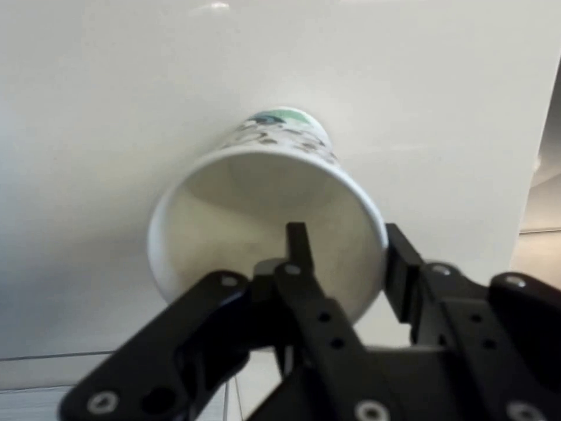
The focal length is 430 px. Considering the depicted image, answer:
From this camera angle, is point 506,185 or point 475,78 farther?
point 506,185

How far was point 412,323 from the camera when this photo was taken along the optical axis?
135mm

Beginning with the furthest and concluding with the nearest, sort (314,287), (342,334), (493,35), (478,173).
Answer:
(478,173)
(493,35)
(314,287)
(342,334)

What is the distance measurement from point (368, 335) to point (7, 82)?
286 mm

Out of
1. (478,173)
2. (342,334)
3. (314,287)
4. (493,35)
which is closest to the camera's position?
(342,334)

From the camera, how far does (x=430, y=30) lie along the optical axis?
0.740 ft

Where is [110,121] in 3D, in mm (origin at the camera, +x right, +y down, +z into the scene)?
(-97, -50, 240)

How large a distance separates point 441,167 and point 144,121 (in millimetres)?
177

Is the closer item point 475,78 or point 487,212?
point 475,78

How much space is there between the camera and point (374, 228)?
159 mm

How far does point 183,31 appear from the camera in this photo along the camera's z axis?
22.0 centimetres

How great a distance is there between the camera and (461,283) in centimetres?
12.8

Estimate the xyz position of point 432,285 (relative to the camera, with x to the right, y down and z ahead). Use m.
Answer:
(0.043, 0.021, 0.123)

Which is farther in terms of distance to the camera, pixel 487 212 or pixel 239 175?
pixel 487 212

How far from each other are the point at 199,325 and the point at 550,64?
236 mm

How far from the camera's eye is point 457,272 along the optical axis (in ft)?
0.44

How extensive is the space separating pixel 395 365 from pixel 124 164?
0.21 metres

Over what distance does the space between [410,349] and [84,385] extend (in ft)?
0.23

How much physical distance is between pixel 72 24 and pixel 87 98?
1.49 inches

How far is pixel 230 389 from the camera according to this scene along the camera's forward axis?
316mm

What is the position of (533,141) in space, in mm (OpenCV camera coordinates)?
(146, -40, 255)

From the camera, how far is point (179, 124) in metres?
0.24

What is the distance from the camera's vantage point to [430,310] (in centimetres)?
11.3
